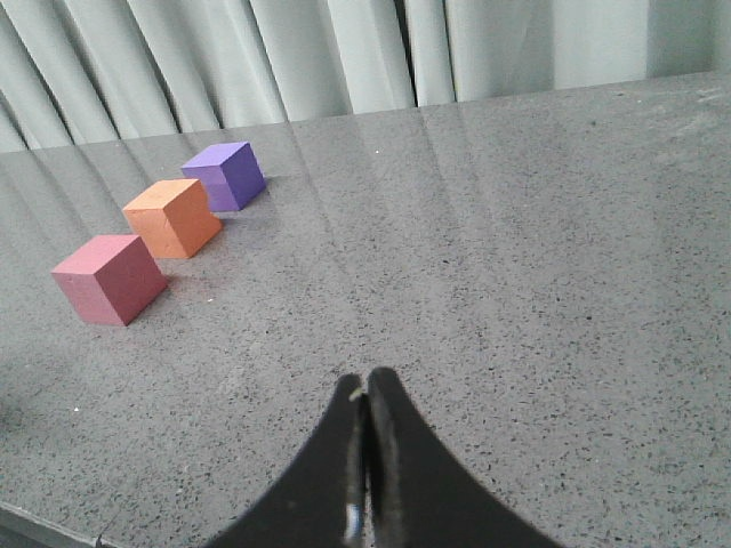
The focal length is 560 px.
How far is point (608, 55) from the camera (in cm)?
65.9
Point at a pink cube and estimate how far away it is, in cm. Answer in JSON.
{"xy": [110, 279], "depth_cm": 48.1}
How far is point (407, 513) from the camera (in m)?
0.07
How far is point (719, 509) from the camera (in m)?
0.24
